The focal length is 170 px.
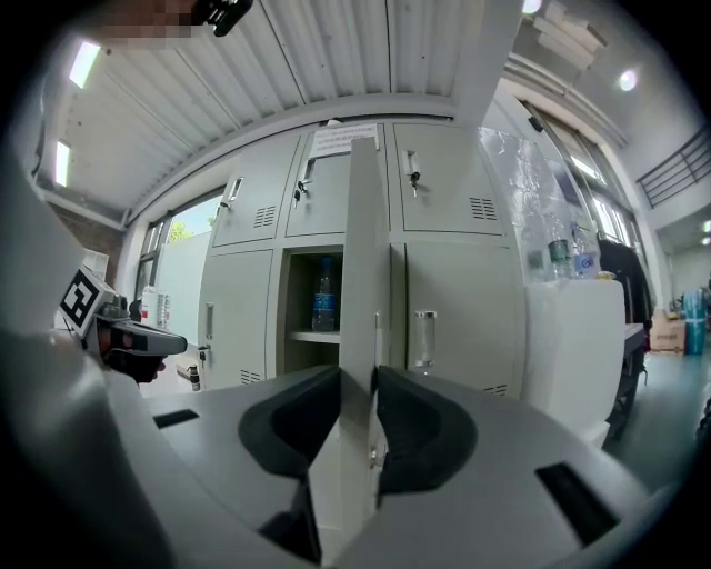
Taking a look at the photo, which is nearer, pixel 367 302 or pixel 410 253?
pixel 367 302

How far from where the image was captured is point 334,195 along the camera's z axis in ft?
1.312

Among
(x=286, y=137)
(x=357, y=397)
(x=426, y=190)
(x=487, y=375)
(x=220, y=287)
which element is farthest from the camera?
(x=286, y=137)

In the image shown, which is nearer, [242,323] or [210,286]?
[242,323]

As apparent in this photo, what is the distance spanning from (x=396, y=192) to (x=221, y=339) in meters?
0.609

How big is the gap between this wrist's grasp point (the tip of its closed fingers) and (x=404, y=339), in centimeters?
24.2

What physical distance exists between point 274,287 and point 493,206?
587mm

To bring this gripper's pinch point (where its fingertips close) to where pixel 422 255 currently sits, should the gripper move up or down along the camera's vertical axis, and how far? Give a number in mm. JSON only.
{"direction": "up", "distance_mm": 116}

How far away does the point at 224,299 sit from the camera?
39.8 centimetres

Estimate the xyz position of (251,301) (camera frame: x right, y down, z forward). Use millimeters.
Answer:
(-271, 44, 384)

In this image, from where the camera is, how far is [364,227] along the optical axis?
11.0cm

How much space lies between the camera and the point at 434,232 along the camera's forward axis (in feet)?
1.142

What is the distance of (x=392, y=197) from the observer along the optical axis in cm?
37.7

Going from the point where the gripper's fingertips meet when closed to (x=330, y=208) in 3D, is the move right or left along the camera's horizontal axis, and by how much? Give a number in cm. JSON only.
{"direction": "left", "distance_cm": 6.3}

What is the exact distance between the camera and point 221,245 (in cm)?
43.3

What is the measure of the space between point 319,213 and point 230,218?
1.056 ft

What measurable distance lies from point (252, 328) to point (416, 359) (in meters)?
0.386

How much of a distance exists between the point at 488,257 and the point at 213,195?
2582 mm

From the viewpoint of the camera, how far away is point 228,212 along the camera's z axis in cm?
45.3

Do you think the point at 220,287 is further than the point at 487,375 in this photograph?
Yes

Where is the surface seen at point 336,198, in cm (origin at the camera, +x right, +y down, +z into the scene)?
(-5.7, -21.9, 39.8)

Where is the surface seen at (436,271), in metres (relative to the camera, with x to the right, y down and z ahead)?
(0.163, -0.027, 0.334)

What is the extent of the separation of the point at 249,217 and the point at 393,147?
47.4cm

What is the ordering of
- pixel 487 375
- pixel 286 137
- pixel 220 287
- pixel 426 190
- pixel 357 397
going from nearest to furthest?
pixel 357 397
pixel 487 375
pixel 426 190
pixel 220 287
pixel 286 137

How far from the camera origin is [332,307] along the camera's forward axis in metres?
0.481

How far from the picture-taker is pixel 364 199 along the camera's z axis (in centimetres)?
11.3

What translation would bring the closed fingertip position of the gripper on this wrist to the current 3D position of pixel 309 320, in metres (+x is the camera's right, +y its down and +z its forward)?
(-0.143, 0.058, 0.390)
